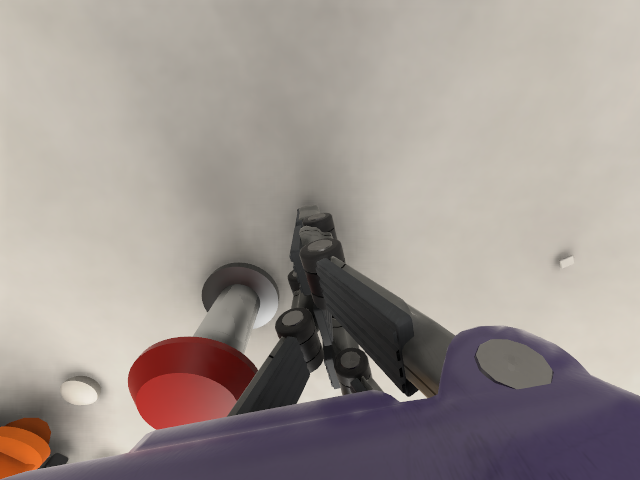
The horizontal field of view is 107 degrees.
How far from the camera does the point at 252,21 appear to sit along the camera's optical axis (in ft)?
0.373

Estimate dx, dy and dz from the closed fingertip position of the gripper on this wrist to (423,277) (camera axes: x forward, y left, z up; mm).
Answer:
(22, -73, -8)

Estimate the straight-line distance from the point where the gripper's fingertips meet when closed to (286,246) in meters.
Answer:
0.028

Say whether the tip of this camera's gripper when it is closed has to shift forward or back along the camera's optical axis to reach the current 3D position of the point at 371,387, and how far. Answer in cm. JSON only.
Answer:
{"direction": "back", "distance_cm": 5.7}

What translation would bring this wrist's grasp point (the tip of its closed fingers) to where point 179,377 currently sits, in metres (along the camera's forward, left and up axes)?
(-0.056, 0.052, -0.033)

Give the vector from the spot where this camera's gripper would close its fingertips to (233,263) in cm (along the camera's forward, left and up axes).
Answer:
(1.3, 5.7, 0.3)

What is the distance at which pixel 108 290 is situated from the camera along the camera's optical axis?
165 millimetres

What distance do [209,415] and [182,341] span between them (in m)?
0.034

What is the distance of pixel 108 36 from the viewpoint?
11.4 cm

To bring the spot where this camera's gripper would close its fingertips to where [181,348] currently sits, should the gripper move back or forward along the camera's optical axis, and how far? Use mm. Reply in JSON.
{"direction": "back", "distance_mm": 54}

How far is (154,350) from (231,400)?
3.6cm

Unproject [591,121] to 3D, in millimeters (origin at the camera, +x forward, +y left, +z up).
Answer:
(133, -152, 66)

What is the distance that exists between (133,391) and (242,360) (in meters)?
0.044

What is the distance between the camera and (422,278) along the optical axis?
16.8 centimetres

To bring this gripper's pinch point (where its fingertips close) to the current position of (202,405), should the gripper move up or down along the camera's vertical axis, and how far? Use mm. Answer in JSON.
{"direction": "down", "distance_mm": 48}

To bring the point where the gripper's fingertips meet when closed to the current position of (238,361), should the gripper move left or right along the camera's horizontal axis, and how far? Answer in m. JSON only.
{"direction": "left", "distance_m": 0.032}

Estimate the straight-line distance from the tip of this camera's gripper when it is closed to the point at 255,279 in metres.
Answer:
0.044

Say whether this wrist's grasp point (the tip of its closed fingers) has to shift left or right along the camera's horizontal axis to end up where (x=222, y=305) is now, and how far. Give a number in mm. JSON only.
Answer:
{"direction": "left", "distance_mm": 55}

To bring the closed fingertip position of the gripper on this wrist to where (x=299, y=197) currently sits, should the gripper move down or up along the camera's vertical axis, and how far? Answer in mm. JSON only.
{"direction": "up", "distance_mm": 44}

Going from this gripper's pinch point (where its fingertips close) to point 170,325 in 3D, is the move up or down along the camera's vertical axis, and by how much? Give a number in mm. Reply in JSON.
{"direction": "down", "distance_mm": 45}
